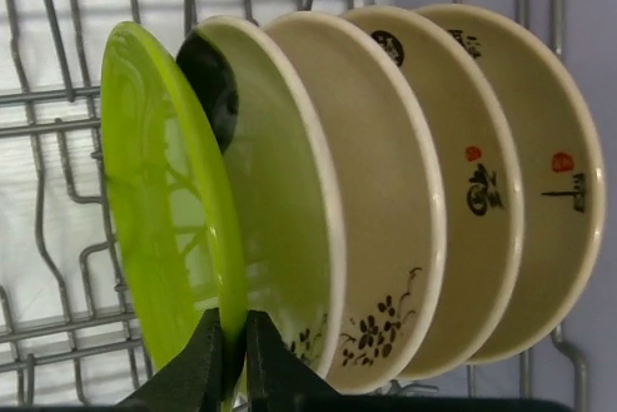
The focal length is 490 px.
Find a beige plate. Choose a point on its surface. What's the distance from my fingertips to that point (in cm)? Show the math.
Where the fingertips would meet: at (231, 322), depth ~ 14.9 cm
Beige plate: at (541, 100), depth ~ 16.2 cm
Forward = object depth - fingertip depth = 16.2 - 14.9 = 1.3 cm
Right of the fingertips ~ 10.3 cm
Down from the fingertips ~ -7.1 cm
Straight-line distance = sqrt(forward**2 + right**2 + down**2) = sqrt(1.3**2 + 10.3**2 + (-7.1)**2) = 12.6 cm
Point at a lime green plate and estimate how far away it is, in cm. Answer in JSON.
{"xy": [172, 204], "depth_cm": 19.3}
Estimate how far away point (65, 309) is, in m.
0.257
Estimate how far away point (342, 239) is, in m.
0.131
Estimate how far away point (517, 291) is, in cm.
18.4
